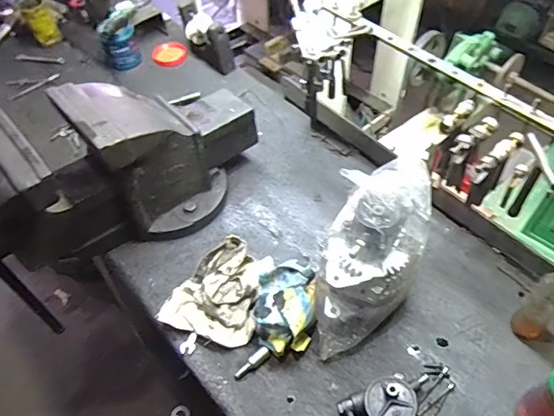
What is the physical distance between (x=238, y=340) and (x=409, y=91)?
35.79 inches

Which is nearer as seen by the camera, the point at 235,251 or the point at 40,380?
the point at 235,251

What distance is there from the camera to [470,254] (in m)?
0.867

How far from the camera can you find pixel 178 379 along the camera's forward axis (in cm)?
155.2

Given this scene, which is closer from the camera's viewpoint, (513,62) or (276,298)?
(276,298)

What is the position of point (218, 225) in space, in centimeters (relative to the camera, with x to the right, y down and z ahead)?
(-12.1, 3.7, 95.3)

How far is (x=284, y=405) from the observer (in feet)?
2.347

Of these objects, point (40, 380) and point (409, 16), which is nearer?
point (409, 16)

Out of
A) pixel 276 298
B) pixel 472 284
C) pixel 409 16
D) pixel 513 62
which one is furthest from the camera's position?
pixel 409 16

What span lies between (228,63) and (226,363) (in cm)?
83.2

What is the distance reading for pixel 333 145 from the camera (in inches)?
42.87

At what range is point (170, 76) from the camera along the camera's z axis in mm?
1347

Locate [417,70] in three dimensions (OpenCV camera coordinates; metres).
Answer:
(0.348, -0.339, 1.132)

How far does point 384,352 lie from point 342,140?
0.533 meters

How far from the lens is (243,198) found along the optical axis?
99.5 centimetres

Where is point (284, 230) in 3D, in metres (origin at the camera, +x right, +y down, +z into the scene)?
(0.015, 0.047, 0.942)

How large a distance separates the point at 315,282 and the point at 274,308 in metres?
0.081

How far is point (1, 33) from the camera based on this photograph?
1409 millimetres

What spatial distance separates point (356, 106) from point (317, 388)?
103.3 cm

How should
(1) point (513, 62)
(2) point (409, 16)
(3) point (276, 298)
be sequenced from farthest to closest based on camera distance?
(2) point (409, 16) > (1) point (513, 62) > (3) point (276, 298)

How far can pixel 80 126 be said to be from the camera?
74.3 centimetres

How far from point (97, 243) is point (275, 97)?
0.626 meters

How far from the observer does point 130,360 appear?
1583 millimetres
